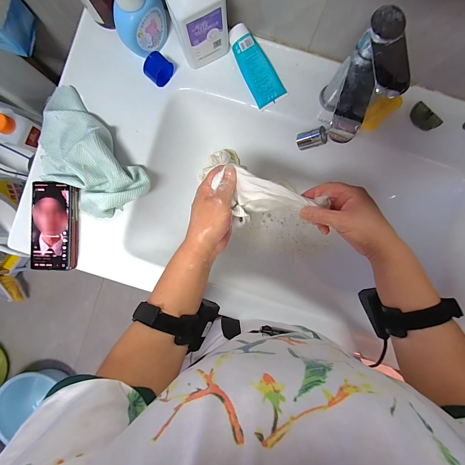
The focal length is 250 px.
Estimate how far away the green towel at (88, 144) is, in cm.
44.7
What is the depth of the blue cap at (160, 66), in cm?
45.6
